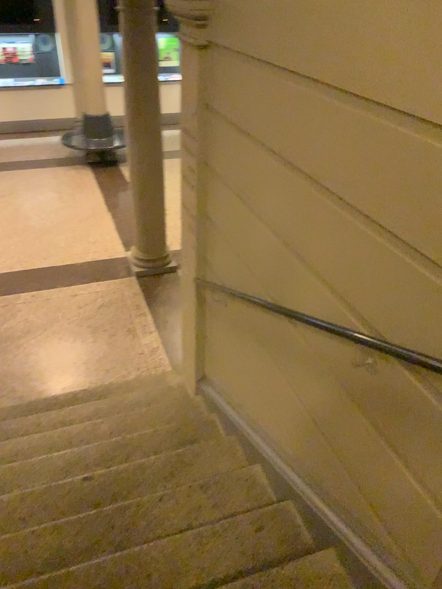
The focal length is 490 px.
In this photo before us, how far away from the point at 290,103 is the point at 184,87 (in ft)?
3.67

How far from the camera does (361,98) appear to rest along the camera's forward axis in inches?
51.8

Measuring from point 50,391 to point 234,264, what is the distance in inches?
96.6

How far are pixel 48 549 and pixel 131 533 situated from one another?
1.18 ft

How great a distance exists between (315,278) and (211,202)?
1.04 m

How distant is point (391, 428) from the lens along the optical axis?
143 centimetres

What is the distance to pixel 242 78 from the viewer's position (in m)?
2.01

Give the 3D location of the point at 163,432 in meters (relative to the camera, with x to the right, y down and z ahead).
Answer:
(-0.37, 0.94, 3.18)

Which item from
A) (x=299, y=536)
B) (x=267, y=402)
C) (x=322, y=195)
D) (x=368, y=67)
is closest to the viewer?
(x=368, y=67)

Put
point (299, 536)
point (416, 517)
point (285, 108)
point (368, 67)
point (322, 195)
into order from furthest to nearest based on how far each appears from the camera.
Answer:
1. point (299, 536)
2. point (285, 108)
3. point (322, 195)
4. point (416, 517)
5. point (368, 67)

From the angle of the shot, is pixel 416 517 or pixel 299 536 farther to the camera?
pixel 299 536

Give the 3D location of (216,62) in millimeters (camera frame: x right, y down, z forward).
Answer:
(-17, -1038, 2248)

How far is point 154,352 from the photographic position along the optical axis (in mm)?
4754

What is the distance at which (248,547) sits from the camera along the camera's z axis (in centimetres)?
202

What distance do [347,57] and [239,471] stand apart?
2.05m

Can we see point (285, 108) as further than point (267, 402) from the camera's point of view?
No

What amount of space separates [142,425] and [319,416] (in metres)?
1.78

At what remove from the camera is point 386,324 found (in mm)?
1379

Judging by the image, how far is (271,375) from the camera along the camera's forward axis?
2217mm

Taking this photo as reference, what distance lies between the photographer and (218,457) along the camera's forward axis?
2768mm

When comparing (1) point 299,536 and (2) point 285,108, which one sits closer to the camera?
(2) point 285,108

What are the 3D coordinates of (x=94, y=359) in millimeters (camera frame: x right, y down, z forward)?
(-1190, 670, 4637)

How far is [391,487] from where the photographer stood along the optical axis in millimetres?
1482
